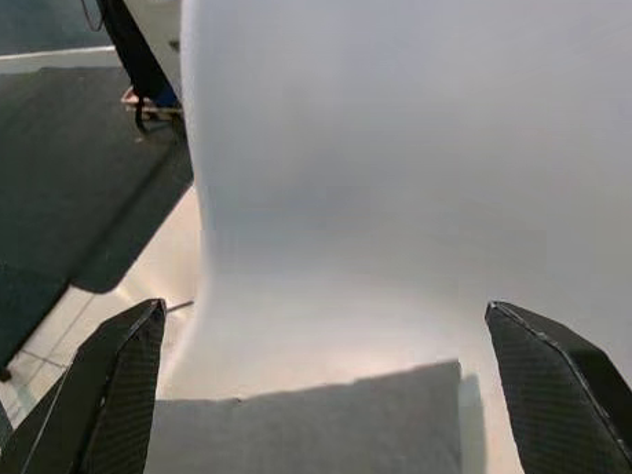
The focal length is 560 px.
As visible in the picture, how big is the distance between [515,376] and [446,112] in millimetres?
268

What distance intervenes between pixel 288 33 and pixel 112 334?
0.32 m

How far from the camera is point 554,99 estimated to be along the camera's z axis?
31.6 cm

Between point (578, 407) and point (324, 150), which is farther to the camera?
point (324, 150)

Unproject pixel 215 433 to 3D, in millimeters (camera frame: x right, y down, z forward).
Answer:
(-86, 167, 467)

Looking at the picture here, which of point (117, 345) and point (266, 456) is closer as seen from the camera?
point (117, 345)

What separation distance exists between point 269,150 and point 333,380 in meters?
0.20

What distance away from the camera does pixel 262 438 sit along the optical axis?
17.69 inches

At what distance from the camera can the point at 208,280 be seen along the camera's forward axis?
0.54 meters

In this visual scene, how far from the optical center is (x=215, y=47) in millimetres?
394

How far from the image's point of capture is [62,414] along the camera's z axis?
73 mm

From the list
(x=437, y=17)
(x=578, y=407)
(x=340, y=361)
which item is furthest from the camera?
(x=340, y=361)

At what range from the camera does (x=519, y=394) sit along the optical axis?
0.10 meters

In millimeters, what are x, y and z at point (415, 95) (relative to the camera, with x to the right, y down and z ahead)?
(61, -88, 352)

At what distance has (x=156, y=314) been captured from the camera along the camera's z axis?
0.340 feet

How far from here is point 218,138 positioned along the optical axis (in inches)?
17.41

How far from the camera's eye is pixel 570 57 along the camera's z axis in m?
0.30

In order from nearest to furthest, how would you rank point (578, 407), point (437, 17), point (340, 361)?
point (578, 407) → point (437, 17) → point (340, 361)

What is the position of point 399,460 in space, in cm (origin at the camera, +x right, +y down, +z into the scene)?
(5.7, 15.2, 38.0)

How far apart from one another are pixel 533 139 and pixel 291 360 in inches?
11.02

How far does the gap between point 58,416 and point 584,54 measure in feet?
1.03

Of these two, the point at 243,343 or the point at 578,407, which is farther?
the point at 243,343

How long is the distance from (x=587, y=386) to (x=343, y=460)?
34.9cm
